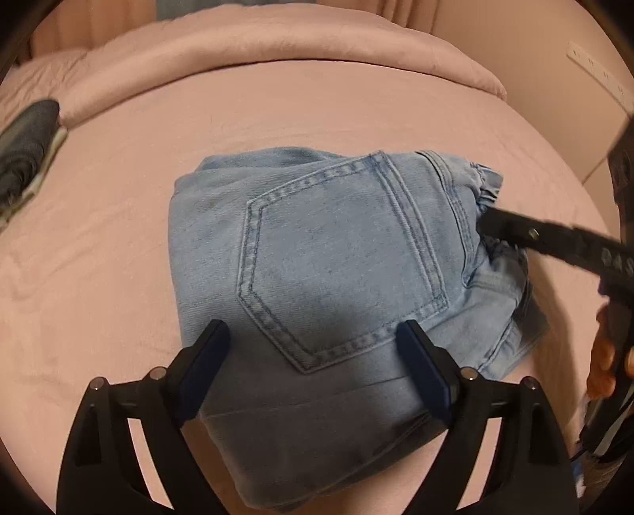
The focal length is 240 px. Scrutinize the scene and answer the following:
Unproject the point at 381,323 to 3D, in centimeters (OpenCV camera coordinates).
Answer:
(3.1, 2.9, 11.3)

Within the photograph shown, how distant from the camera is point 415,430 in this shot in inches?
3.54

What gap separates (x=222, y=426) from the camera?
3.63 inches

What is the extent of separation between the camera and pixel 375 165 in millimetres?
127

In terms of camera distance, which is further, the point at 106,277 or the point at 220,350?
the point at 106,277

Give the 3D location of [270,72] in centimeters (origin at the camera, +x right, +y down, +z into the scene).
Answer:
(-7.2, -29.7, 29.3)

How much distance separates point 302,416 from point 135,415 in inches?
2.79

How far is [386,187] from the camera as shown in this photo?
0.125m

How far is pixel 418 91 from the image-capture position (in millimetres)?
311

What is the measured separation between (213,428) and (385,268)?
0.118m

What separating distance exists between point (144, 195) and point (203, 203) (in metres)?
0.092

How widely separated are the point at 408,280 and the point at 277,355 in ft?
0.244

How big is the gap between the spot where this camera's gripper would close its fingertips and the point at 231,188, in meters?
0.093

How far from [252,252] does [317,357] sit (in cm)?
5.9

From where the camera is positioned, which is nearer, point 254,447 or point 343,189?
point 254,447

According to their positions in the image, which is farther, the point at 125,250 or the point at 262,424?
the point at 125,250

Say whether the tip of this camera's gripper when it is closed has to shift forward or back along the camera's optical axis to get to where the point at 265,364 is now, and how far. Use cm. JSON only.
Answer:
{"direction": "back", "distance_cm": 2.6}

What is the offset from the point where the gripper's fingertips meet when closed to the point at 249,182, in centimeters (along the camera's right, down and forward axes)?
(-3.9, -8.1, 0.3)

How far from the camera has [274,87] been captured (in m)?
0.266

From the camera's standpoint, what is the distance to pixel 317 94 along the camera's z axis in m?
0.261

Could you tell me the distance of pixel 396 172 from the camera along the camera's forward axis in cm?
12.6

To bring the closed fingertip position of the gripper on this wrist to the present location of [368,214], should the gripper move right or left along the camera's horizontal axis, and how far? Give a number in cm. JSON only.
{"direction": "right", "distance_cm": 2.7}

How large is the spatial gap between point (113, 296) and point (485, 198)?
0.935 ft

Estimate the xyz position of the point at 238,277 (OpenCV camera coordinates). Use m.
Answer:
(-0.037, 0.007, 0.114)

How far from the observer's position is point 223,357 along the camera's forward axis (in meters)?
0.099
